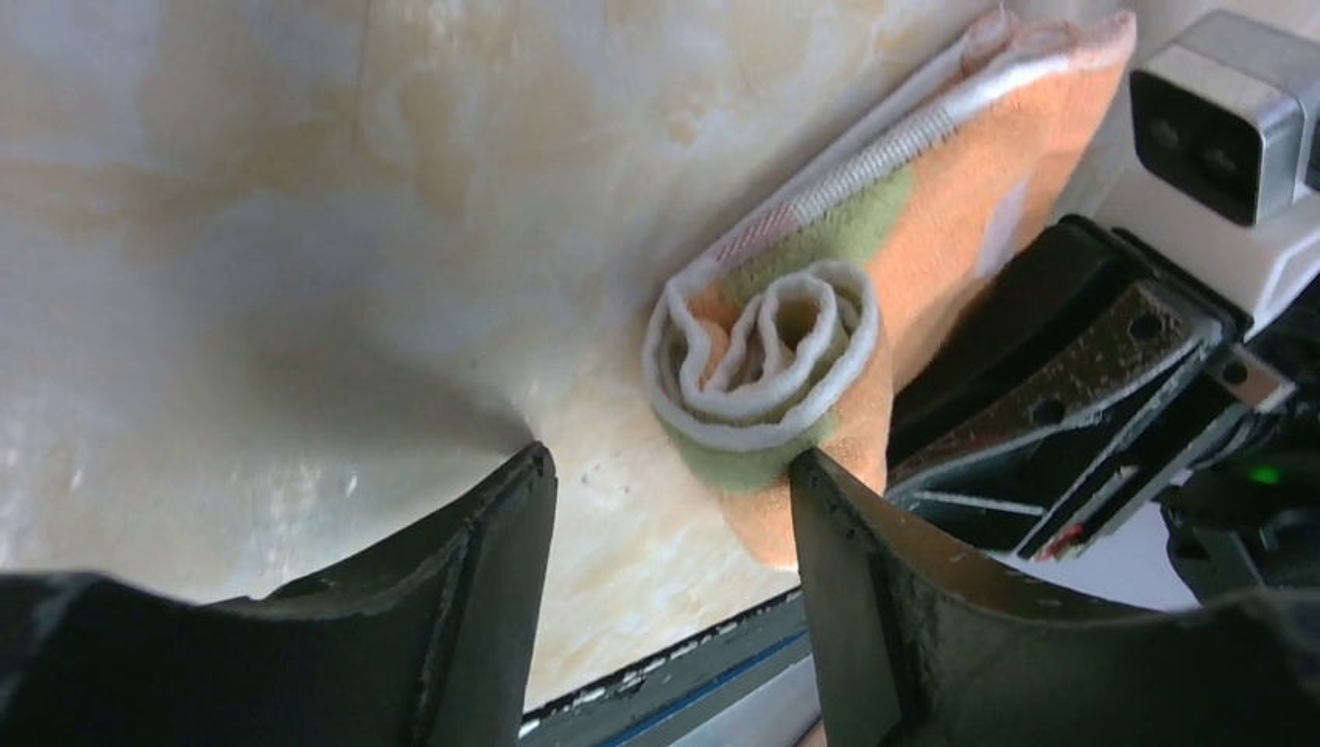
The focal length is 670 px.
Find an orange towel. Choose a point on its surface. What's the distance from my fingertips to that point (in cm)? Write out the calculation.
Where the fingertips would meet: at (670, 461), depth ≈ 14.9 cm
Orange towel: at (803, 318), depth ≈ 14.0 cm
Ahead = object depth - fingertip depth = 14.0 - 14.9 = -0.9 cm
Right of the fingertips ≈ 2.8 cm
Down from the fingertips ≈ -3.1 cm
Straight-line distance = √(ahead² + right² + down²) = √((-0.9)² + 2.8² + (-3.1)²) = 4.3 cm
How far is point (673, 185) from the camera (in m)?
0.125
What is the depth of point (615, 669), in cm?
28.3
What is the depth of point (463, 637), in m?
0.082
